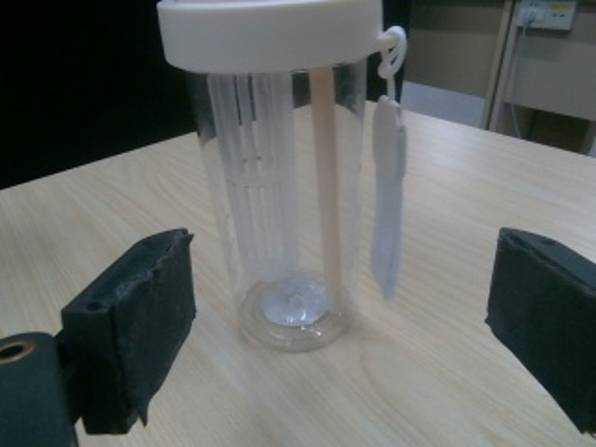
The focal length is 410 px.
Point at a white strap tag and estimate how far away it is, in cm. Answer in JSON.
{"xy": [388, 125], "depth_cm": 16.7}
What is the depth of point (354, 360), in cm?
21.3
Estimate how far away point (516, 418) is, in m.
0.182
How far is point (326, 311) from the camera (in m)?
0.209
